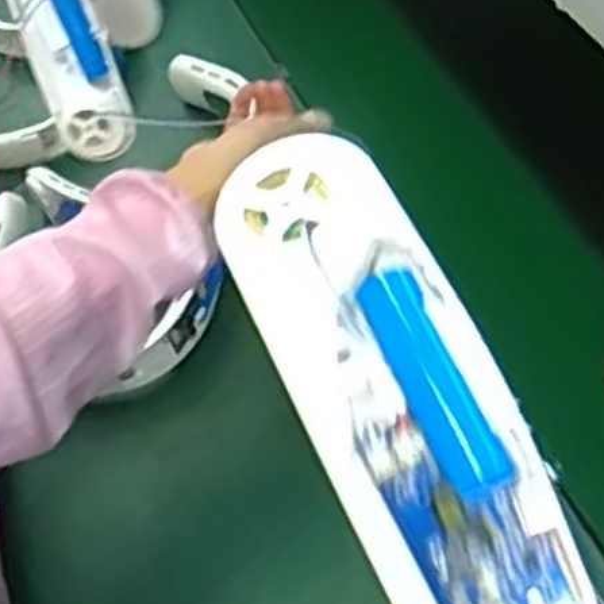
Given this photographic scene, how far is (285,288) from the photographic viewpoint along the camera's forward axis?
11.98 inches

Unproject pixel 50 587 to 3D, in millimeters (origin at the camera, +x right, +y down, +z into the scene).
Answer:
(-184, 208, 758)

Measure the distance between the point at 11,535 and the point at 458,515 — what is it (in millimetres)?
579

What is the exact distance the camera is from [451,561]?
278mm

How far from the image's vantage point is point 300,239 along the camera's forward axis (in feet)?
1.01

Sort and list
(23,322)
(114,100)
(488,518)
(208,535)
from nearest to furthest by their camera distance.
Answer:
(488,518), (23,322), (114,100), (208,535)

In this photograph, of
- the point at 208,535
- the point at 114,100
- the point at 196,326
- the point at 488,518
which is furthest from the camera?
the point at 196,326

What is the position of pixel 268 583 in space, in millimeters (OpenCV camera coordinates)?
(-25, 198, 747)

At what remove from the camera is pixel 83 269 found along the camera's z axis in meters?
0.57

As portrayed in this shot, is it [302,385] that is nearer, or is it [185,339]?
[302,385]

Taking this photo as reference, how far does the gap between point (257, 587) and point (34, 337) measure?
11.51 inches

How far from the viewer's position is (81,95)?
0.69 m

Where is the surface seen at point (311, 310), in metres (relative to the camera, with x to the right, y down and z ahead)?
(0.003, 0.002, 0.304)

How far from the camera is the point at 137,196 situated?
0.62m

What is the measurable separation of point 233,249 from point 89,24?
1.300 feet

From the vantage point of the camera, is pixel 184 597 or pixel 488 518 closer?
pixel 488 518

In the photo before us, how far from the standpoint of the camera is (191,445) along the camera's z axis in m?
0.81

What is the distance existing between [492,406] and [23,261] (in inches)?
13.64

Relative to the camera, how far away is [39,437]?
21.22 inches

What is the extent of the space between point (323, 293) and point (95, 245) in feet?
1.00

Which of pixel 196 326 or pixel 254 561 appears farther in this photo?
pixel 196 326

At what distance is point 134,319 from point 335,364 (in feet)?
1.04

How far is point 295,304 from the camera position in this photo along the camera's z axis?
30.4cm
